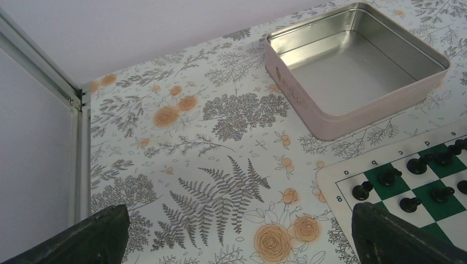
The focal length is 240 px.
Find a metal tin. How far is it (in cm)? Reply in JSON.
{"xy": [352, 69], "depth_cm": 38.2}
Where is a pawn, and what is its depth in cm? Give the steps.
Pixel: (360, 191)
Edges: (353, 196), (372, 186)
Span in the image = √((372 − 353)² + (196 − 186)²) = 21 px
Real span ≈ 2.3 cm
Depth = focal length × real span ÷ span in the image = 240 × 2.3 ÷ 21 = 26.3 cm
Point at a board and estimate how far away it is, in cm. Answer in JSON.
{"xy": [440, 218], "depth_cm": 25.0}
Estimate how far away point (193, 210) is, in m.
0.29
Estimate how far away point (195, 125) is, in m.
0.36
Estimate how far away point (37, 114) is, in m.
0.37
